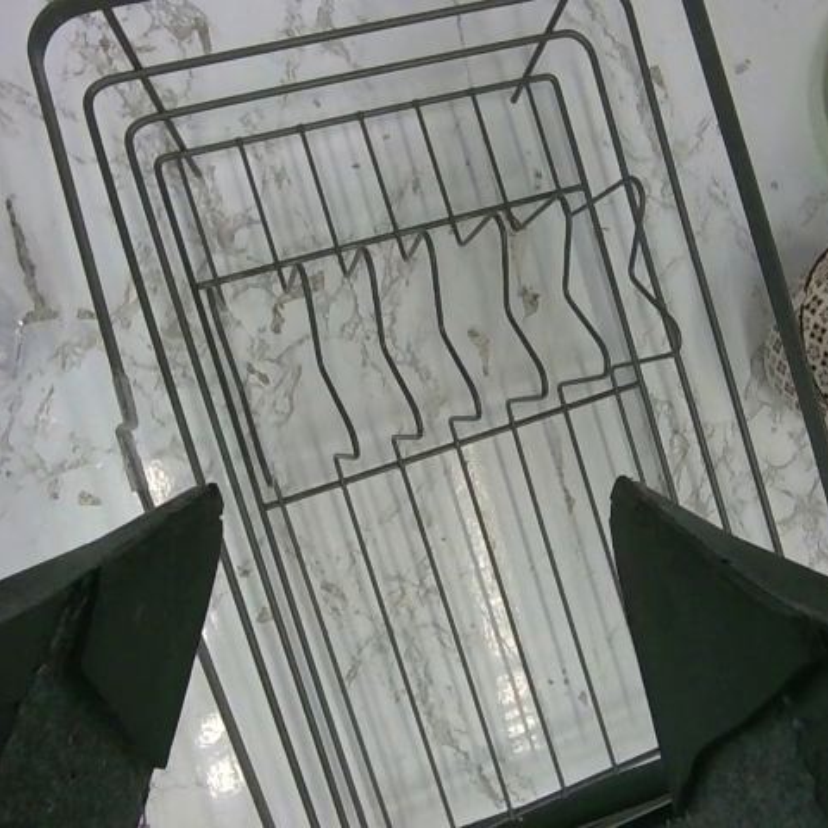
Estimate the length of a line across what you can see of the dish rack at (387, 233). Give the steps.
Real size ≈ 33.3 cm
Edge pixels: (125, 456), (720, 322)
Size in pixels = √((720 - 125)² + (456 - 322)²) = 610 px
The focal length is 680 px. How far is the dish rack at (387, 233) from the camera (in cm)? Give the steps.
Distance = focal length × real size / size in pixels = 680 × 33.3 / 610 = 37.1 cm
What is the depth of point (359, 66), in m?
0.35
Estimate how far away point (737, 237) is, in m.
0.40
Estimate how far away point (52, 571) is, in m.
0.10
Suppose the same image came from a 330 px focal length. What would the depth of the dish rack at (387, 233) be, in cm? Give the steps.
Distance = focal length × real size / size in pixels = 330 × 33.3 / 610 = 18.0 cm
